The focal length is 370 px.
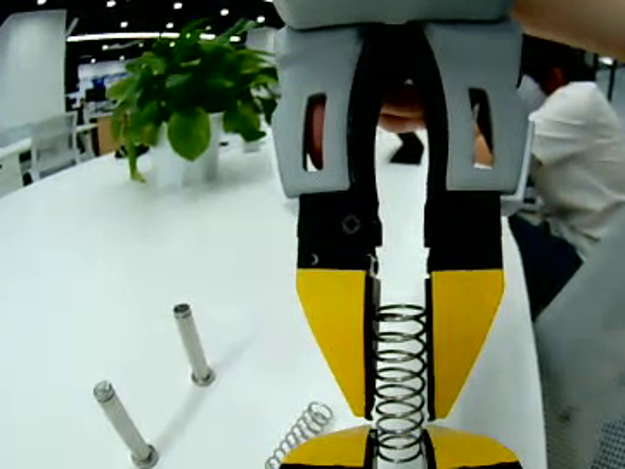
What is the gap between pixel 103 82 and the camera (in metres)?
5.04

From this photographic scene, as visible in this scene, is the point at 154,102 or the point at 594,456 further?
the point at 154,102

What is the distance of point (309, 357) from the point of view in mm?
253

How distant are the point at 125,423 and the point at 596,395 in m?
0.29

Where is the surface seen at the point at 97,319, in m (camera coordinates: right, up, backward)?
(-0.204, -0.073, -0.295)

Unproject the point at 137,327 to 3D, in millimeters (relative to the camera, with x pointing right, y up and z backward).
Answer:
(-154, -76, -285)

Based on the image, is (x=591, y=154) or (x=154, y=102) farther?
(x=591, y=154)

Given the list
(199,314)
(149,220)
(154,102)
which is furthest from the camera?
(154,102)

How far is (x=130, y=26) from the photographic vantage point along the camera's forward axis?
4.96 metres

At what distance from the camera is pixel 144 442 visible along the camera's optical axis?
16.8 centimetres

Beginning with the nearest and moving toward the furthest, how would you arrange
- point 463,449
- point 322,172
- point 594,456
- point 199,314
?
point 463,449 → point 322,172 → point 594,456 → point 199,314

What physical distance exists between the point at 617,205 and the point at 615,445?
0.84 m

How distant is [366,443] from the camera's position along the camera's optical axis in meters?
0.09

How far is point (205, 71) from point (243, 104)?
0.10 m

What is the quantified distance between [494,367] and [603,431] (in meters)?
0.10

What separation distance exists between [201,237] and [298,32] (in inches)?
14.35

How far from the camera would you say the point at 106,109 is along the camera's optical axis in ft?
15.45

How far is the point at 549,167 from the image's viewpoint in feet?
2.53

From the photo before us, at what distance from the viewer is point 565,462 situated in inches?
6.19

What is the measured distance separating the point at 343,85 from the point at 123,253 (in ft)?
1.30

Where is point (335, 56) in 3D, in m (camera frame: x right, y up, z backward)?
(0.005, 0.059, -0.112)

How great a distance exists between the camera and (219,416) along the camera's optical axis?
0.20 meters

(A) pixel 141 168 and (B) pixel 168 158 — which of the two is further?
(A) pixel 141 168
